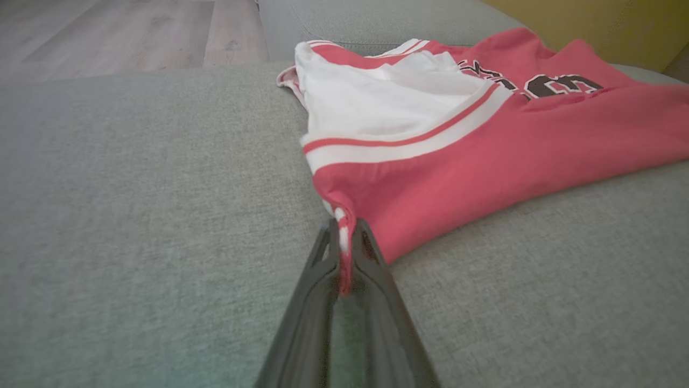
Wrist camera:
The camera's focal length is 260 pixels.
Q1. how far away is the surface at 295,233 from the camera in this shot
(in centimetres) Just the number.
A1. 11

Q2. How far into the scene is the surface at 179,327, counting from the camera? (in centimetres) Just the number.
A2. 8

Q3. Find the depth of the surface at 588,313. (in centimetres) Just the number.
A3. 10

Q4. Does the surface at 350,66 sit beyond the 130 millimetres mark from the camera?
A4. Yes

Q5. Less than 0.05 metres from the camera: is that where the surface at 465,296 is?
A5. No

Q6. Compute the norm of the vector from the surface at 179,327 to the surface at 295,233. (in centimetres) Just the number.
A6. 5

